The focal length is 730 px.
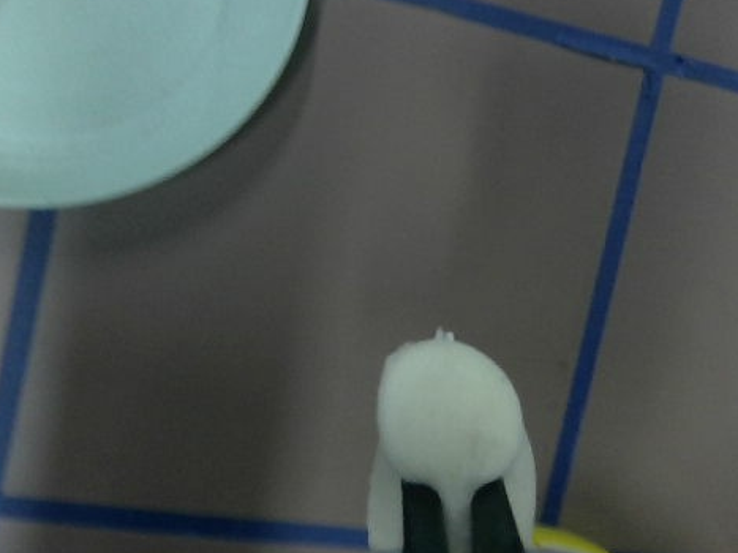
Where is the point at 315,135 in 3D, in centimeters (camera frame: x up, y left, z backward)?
(5.9, 2.2, -30.2)

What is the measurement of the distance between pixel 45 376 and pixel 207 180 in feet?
0.328

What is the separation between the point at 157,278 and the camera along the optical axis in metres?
0.298

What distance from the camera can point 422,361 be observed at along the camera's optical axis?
0.570ft

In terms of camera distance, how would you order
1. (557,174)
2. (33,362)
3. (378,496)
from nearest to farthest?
(378,496), (33,362), (557,174)

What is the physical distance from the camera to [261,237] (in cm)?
30.3

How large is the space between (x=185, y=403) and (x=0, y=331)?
7.6 centimetres

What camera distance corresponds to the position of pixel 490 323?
0.325 meters

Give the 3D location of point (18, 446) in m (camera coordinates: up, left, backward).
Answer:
(-0.067, 0.138, -0.296)

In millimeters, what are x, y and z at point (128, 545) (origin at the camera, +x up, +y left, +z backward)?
(-111, 99, -308)

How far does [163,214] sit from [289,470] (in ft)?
0.394

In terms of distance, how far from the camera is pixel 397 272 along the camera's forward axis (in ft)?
1.033

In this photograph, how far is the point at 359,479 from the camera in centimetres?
32.3

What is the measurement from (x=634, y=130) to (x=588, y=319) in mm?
89

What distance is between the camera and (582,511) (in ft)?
1.130

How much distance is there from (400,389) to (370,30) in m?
0.182

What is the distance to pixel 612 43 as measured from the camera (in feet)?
1.049

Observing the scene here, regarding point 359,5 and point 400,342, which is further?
point 400,342

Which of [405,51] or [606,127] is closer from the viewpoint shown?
[405,51]

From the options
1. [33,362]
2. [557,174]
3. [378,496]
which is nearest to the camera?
[378,496]

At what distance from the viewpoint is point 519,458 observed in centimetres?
17.3

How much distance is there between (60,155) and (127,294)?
0.059 metres

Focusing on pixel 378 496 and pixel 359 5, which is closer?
pixel 378 496
